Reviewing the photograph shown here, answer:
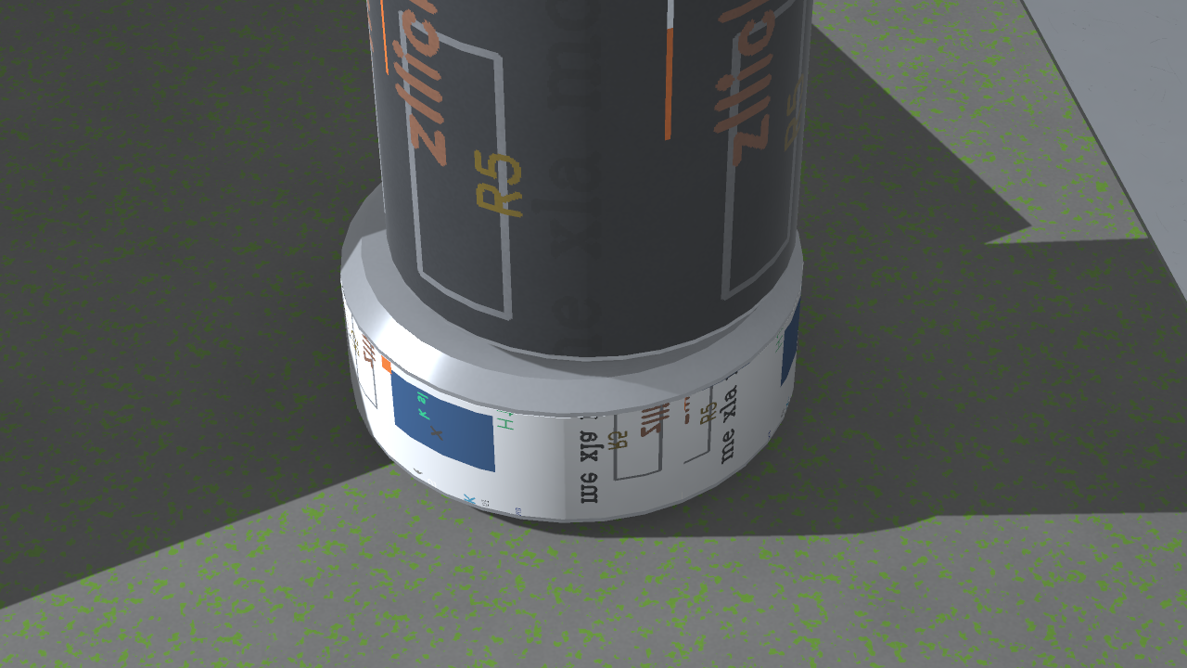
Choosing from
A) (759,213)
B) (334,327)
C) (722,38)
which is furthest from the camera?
(334,327)

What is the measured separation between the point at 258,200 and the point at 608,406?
0.411ft

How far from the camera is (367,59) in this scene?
1.671 ft

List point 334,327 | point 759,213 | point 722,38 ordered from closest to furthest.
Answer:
point 722,38
point 759,213
point 334,327

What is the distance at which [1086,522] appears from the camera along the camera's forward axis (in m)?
0.400

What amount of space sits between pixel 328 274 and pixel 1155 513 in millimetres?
170

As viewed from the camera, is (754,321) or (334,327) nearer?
(754,321)

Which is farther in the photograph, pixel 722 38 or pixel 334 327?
pixel 334 327

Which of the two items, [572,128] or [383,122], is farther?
[383,122]

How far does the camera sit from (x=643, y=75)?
337mm

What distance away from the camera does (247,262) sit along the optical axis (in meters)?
0.456

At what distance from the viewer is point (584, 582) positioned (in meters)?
0.390

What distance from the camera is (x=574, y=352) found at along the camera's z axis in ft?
1.226

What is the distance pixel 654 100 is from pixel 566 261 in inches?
1.34

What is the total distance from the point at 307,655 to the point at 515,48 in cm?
11.3

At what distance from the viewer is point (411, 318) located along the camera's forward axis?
38.9 centimetres

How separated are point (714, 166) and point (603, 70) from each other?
0.096 feet

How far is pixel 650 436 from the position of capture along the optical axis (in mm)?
384

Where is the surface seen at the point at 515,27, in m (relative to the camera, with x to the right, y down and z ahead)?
(-0.012, -0.046, 0.332)

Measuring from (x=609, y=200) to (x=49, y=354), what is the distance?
5.48 inches

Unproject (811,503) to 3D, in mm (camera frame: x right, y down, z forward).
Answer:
(40, 31, 404)

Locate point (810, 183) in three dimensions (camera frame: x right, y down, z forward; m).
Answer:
(0.046, -0.032, 0.474)

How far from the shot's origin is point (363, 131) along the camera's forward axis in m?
0.489
